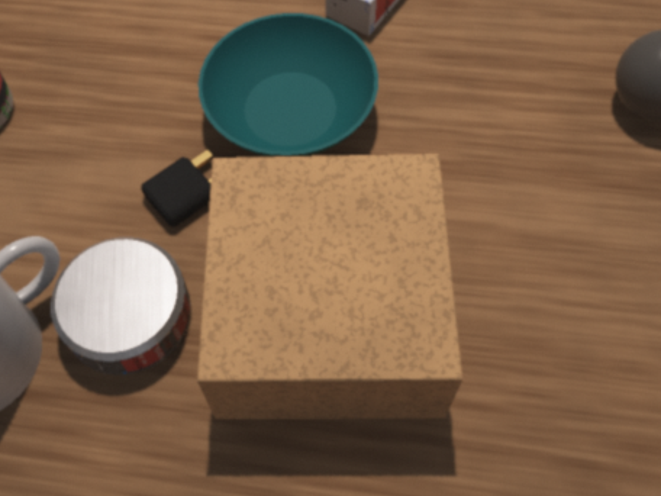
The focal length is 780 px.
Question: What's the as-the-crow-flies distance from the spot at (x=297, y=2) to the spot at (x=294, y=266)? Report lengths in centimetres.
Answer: 29.4 centimetres

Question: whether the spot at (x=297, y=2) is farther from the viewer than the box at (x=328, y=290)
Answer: yes

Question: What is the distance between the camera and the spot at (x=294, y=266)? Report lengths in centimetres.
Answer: 44.8 centimetres

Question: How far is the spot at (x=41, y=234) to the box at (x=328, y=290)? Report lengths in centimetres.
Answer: 23.2 centimetres

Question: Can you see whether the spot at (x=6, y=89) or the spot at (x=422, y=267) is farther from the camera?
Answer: the spot at (x=6, y=89)

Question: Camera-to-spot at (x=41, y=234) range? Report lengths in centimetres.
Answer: 54.6 centimetres

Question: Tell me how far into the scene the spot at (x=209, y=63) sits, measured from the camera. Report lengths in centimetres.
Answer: 57.0 centimetres

